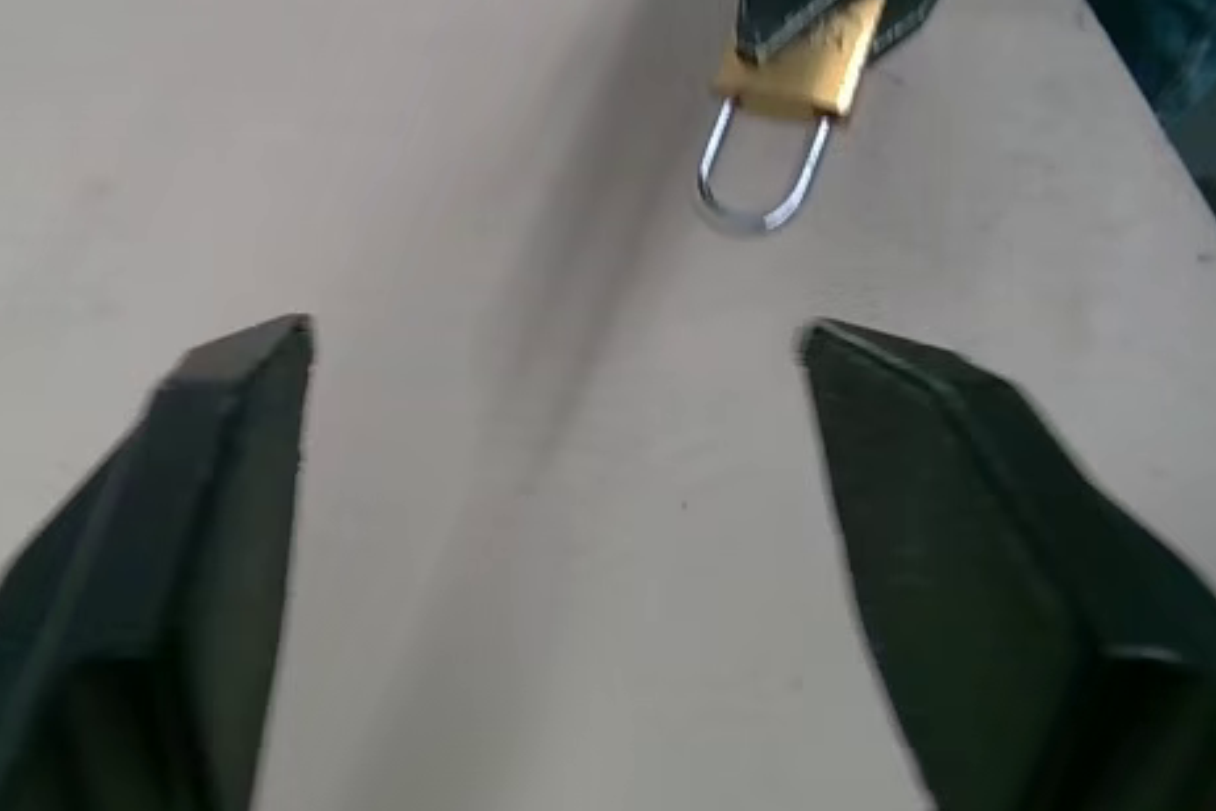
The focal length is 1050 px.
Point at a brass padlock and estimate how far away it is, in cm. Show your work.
Pixel: (814, 75)
Edge pixels: (714, 82), (834, 121)
Size in pixels = sqrt((834 - 714)^2 + (121 - 82)^2) = 126 px
Actual size ≈ 1.7 cm
Depth = focal length * actual size / size in pixels = 1050 * 1.7 / 126 = 14.2 cm
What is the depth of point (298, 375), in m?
0.095
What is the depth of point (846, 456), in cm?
9.4
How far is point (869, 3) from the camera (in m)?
0.138
